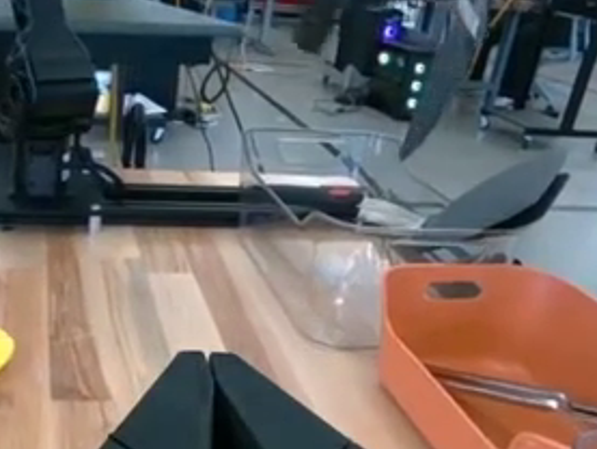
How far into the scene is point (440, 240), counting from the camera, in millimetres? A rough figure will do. About 540 mm
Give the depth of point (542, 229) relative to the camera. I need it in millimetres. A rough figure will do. About 3631 mm
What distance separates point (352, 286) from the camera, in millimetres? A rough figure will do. About 534 mm
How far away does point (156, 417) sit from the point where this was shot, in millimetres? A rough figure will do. About 78 mm
